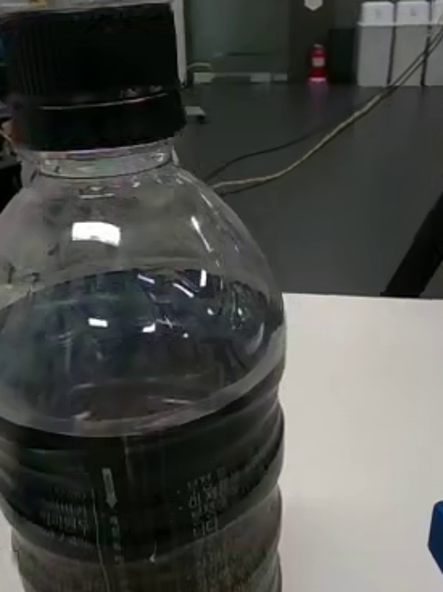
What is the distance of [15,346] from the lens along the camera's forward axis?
11.0 cm

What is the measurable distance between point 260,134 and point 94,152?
15.172 ft

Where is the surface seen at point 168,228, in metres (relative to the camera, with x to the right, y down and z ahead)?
(-0.009, -0.012, 0.112)

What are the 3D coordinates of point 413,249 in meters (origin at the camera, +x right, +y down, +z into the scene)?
(0.220, -0.052, 0.743)

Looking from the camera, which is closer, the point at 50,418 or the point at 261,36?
the point at 50,418

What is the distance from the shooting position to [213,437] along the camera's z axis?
0.380 ft

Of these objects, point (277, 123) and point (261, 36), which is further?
point (261, 36)

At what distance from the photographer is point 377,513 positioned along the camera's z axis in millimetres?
245

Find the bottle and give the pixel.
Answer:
[128, 471]

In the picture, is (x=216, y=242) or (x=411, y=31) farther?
(x=411, y=31)

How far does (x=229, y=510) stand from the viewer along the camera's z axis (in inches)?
4.94

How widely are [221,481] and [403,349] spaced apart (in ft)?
0.840

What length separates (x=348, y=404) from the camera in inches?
12.27

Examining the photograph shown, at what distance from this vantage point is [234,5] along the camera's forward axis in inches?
250.24

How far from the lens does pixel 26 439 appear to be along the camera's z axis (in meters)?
0.112

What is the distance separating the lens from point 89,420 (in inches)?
4.22

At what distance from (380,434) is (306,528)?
0.070 metres

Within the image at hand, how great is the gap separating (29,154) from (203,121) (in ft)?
16.844
